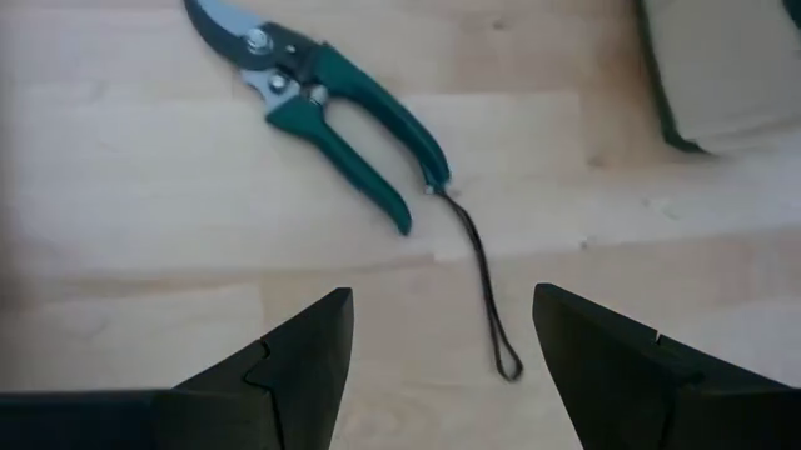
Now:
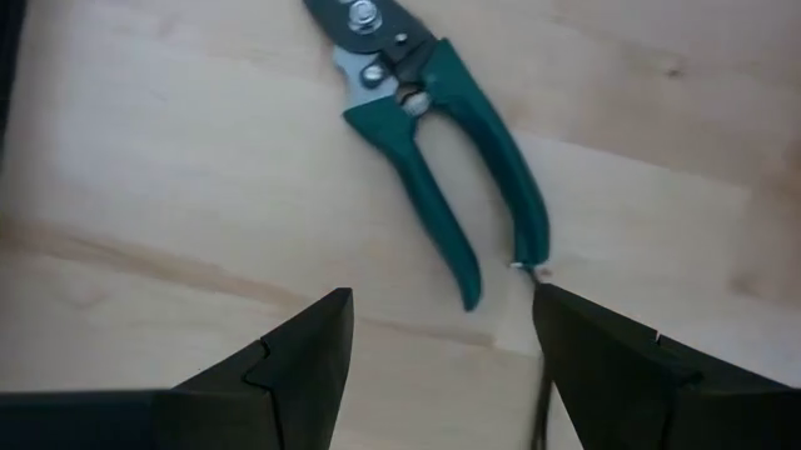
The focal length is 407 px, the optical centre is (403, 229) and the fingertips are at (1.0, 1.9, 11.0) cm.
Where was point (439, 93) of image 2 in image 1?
[333, 82]
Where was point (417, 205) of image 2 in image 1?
[342, 168]
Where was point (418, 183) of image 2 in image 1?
[338, 151]
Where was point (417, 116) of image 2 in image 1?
[322, 104]
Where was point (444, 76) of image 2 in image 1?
[332, 69]
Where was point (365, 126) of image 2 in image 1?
[285, 123]
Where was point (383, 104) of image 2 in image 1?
[294, 102]
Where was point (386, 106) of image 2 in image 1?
[296, 103]
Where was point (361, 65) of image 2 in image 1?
[266, 78]
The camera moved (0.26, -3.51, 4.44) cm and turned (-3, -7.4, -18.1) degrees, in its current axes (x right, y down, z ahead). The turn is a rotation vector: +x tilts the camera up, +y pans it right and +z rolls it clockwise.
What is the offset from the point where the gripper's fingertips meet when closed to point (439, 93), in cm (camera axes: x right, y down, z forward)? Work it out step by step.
Same point in image 1: (333, 82)
Lens distortion: small
Corrected for the turn = (333, 82) rotated by (3, 7.4, 18.1) degrees = (437, 52)
Shift in y = 52 - 93 = -41 px
Pixels from centre = 52 - 229 = -177 px
Depth = (focal length × move down - pixels from centre × move ahead) / shift = (407 × (-3.51) - (-177) × 4.44) / (-41) = (-1428.57 - (-785.88)) / (-41) = -642.69 / (-41) = 15.7 cm
Right of the camera = (x - centre x) × depth / focal length = (439 - 403) × 15.7 / 407 = 1.4 cm
Down from the camera = (y - centre y) × depth / focal length = (93 - 229) × 15.7 / 407 = -5.2 cm
From the fingertips = (right, down, depth) - fingertips = (1.4, -5.2, 15.7) - (1.0, 1.9, 11.0) = (0.4, -7.1, 4.7) cm
Between the fingers? no
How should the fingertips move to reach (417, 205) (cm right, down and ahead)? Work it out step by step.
Same point in image 1: (342, 168)
Lens distortion: small
Corrected for the turn = (342, 168) rotated by (3, 7.4, 18.1) degrees = (419, 139)
Shift in y = 139 - 205 = -66 px
Pixels from centre = 139 - 229 = -90 px
Depth = (focal length × move down - pixels from centre × move ahead) / shift = (407 × (-3.51) - (-90) × 4.44) / (-66) = (-1428.57 - (-399.6)) / (-66) = -1028.97 / (-66) = 15.6 cm
Right of the camera = (x - centre x) × depth / focal length = (417 - 403) × 15.6 / 407 = 0.5 cm
Down from the camera = (y - centre y) × depth / focal length = (205 - 229) × 15.6 / 407 = -0.9 cm
From the fingertips = (right, down, depth) - fingertips = (0.5, -0.9, 15.6) - (1.0, 1.9, 11.0) = (-0.5, -2.8, 4.6) cm
Between the fingers? no
